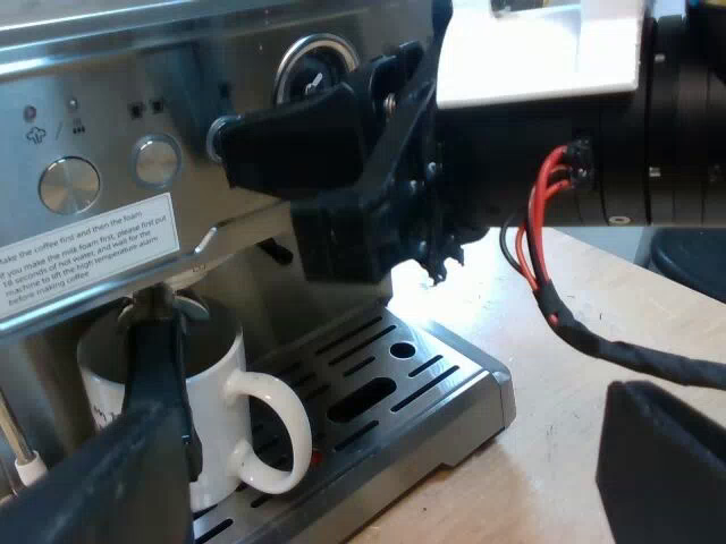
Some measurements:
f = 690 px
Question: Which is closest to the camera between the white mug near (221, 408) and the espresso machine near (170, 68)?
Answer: The espresso machine

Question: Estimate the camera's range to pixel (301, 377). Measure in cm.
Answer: 46.5 cm

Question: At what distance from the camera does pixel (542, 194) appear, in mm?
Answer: 172 mm

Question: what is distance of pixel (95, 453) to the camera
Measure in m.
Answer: 0.095 m

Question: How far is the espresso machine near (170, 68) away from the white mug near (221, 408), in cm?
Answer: 17.7 cm

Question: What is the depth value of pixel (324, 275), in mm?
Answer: 161 mm

